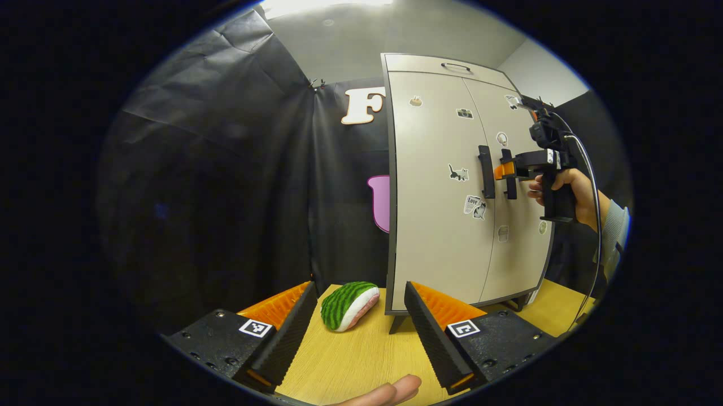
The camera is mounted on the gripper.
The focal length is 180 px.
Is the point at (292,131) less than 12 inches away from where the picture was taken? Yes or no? no
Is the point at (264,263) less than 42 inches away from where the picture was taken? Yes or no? yes
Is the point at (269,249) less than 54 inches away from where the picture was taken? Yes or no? yes
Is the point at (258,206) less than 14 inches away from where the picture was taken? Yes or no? no
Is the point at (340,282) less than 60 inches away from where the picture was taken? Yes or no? yes
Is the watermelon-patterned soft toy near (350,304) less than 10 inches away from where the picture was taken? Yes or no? no
